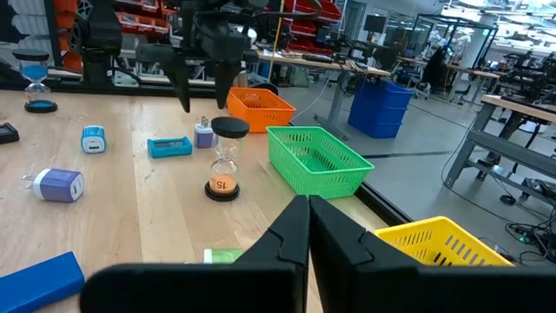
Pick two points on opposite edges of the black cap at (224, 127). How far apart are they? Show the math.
Real span ≈ 4.4 cm
Edges: (212, 127), (248, 127)
Span in the image = 248 - 212 = 36 px
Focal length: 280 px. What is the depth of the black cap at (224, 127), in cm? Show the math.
Depth = focal length × real span / span in the image = 280 × 4.4 / 36 = 34.2 cm
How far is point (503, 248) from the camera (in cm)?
197.4
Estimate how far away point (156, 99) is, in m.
0.681
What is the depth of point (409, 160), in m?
3.113
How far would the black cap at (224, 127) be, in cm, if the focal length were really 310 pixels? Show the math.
Depth = focal length × real span / span in the image = 310 × 4.4 / 36 = 37.9 cm
